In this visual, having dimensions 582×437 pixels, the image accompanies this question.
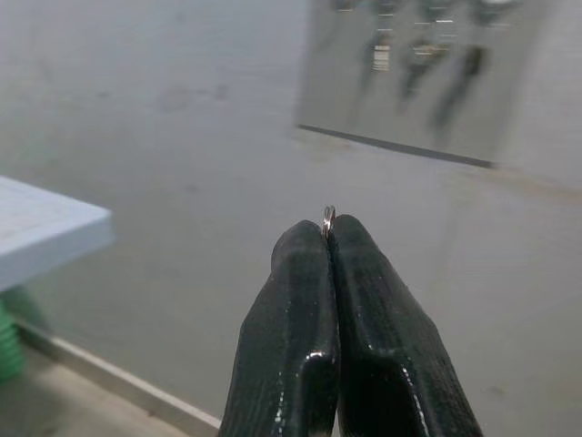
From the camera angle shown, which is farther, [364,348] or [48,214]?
[48,214]

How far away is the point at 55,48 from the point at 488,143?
0.919 meters

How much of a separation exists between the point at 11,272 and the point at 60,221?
0.082m

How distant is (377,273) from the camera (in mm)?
70

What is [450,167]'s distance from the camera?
1.793 ft

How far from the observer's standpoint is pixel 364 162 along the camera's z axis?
0.600m

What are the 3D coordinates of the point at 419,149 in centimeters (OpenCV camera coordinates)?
(19.6, -10.2, 55.5)

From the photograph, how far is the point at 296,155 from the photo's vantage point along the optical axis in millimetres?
650

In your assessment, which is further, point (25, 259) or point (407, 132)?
point (407, 132)

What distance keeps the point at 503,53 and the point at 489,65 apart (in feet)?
0.064

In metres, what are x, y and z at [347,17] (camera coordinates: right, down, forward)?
(0.084, -0.293, 0.535)

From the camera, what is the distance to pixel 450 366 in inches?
2.37

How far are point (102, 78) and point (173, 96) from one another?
204mm

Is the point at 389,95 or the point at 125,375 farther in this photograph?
the point at 125,375

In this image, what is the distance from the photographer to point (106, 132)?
0.836 m

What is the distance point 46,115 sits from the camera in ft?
2.876

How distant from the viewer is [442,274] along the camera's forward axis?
596 mm
